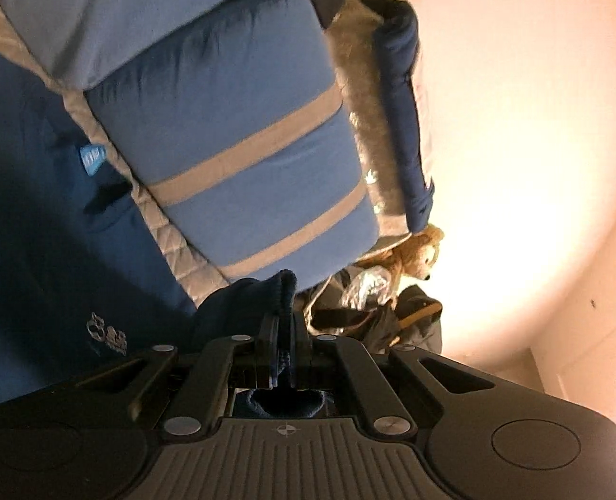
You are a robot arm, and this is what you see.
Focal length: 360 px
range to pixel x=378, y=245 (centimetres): 94.5
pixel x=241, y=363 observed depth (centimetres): 9.3
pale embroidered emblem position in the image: x=108, y=337
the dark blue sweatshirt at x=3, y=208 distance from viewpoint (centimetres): 20.3
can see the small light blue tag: Yes.
